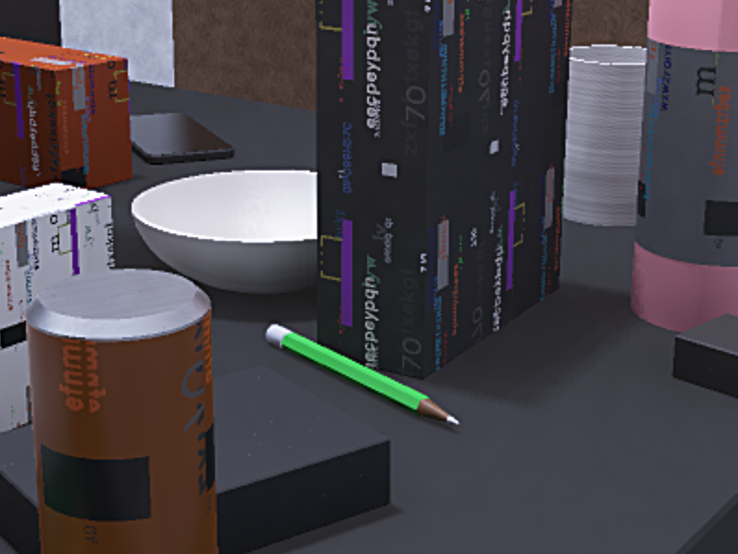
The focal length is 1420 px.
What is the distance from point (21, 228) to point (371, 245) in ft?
0.55

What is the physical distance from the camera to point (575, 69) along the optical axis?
94.4cm

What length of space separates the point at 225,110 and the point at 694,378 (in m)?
0.71

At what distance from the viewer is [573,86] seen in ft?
3.11

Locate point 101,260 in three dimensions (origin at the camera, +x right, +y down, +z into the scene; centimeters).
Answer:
(-12.5, -0.8, 67.0)

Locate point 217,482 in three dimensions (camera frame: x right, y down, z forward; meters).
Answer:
(-0.056, 0.076, 0.533)

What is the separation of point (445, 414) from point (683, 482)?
11.3 centimetres

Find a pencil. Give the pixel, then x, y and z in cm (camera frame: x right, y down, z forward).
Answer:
(356, 375), at (-0.6, 4.8, 69.2)

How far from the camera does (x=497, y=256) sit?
0.75 m

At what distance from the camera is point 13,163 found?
1.05 metres

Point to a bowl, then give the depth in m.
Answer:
(236, 217), 0.907 m

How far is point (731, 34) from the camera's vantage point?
71.1cm

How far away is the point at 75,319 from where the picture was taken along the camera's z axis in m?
0.40

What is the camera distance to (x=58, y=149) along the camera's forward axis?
1.01 meters

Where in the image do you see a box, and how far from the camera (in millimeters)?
(36, 112), 1018 millimeters

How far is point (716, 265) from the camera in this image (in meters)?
0.75

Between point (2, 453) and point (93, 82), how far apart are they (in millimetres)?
513
